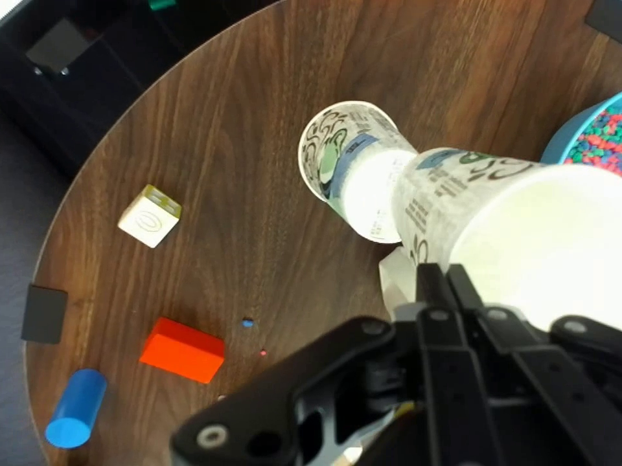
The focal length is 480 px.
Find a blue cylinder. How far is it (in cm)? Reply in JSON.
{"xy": [76, 408], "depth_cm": 36.8}
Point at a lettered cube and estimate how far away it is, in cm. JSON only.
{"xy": [148, 217], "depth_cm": 34.6}
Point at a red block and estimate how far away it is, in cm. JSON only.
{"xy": [183, 350], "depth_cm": 39.3}
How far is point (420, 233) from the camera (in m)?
0.20
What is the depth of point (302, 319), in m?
0.45
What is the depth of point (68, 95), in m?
1.24
